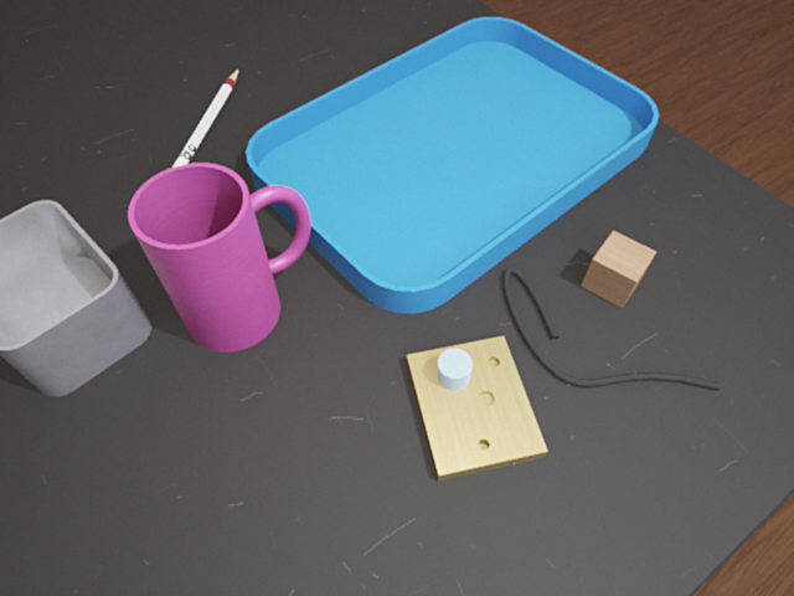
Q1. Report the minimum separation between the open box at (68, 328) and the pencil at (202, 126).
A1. 9.9 centimeters

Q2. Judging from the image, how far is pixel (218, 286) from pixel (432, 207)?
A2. 19.8 centimeters

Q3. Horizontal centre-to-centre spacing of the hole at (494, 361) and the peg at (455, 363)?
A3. 2.9 centimeters

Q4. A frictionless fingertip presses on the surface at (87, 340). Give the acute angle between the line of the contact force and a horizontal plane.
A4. 0 deg

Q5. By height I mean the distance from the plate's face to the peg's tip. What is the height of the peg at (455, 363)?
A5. 1.7 centimeters

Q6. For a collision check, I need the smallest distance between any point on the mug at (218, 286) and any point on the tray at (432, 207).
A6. 1.7 centimeters

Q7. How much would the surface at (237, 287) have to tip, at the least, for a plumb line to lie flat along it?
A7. 0 deg

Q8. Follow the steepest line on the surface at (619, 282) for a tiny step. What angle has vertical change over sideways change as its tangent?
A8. 90 deg

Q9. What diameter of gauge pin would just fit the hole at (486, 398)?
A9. 1.1 centimeters

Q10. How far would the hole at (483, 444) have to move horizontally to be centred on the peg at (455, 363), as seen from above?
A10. 4.9 centimeters

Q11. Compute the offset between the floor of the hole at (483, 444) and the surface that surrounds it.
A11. 0.8 centimeters

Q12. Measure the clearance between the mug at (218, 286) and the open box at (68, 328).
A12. 2.4 centimeters

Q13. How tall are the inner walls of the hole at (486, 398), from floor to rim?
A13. 0.4 centimeters

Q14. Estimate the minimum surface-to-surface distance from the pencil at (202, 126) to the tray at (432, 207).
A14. 5.6 centimeters

